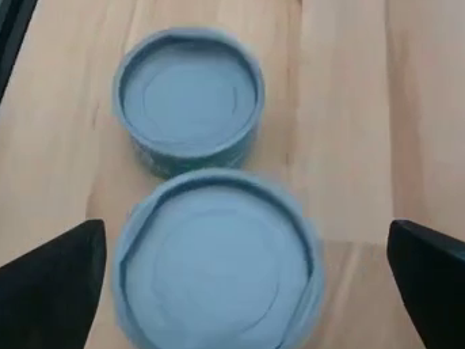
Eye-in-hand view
What is the Euclidean distance from the gripper fingertips to the dotted can located at [216, 273] (mm)?
=> 35
